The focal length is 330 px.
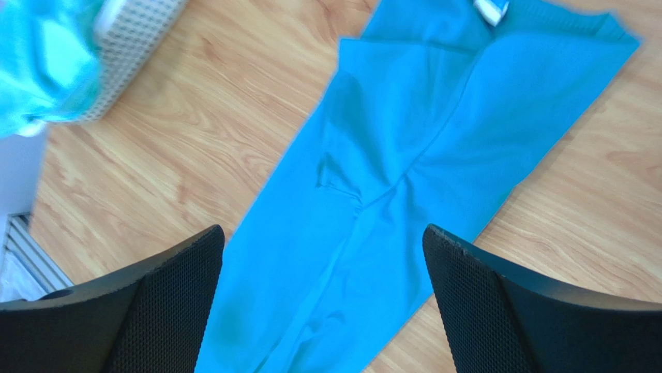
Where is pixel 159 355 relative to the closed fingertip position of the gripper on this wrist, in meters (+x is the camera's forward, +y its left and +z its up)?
(-0.059, 0.045, -0.029)

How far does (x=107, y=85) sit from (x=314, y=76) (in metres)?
0.296

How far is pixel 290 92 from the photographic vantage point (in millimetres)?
346

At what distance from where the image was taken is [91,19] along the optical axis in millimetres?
371

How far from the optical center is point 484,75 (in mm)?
263

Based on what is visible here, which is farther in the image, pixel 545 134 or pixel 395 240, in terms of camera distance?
pixel 395 240

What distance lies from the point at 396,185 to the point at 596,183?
0.484ft

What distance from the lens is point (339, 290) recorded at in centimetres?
34.4

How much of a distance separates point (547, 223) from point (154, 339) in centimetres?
27.6

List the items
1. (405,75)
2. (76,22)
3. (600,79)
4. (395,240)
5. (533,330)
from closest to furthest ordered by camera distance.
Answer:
(533,330) → (600,79) → (405,75) → (395,240) → (76,22)

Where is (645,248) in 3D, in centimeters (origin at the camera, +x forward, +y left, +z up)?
(23.3, -22.5, -4.5)

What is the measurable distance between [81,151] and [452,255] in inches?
23.58

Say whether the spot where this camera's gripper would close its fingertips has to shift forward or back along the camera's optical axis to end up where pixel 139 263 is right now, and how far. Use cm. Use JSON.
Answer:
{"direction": "back", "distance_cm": 5.4}

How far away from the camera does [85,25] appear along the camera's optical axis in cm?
36.8

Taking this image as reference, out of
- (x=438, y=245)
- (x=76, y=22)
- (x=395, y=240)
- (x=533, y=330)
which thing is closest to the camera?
(x=533, y=330)

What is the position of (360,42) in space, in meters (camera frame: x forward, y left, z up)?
(0.304, -0.031, 0.131)

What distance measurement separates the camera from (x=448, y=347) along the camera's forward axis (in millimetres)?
302

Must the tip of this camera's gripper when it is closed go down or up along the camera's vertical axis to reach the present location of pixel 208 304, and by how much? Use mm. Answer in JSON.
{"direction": "down", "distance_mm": 28}

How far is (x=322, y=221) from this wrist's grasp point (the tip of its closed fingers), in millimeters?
196

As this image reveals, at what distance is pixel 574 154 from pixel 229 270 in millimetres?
368

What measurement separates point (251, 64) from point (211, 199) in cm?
16.8

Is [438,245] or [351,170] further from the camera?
[351,170]

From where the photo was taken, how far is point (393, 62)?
294 mm

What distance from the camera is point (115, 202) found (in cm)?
49.7

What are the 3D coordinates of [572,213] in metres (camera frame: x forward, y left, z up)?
(0.250, -0.186, -0.021)

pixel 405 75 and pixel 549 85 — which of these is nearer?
pixel 549 85

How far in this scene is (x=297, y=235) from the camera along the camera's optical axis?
1.179ft
